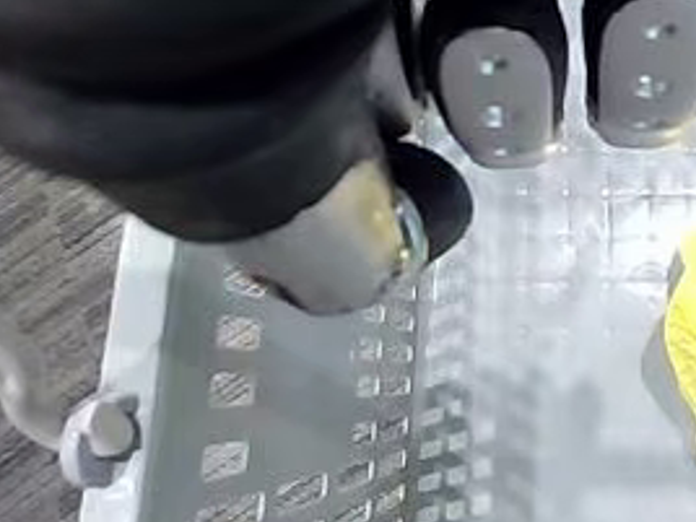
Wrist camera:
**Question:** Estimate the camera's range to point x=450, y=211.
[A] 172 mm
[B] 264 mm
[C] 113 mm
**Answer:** C

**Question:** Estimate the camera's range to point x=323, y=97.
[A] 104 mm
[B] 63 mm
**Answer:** B

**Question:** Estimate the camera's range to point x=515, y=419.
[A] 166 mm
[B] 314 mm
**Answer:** B

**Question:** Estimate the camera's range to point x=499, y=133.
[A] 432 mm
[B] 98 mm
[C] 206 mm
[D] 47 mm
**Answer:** B

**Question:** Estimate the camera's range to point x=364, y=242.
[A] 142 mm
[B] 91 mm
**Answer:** B

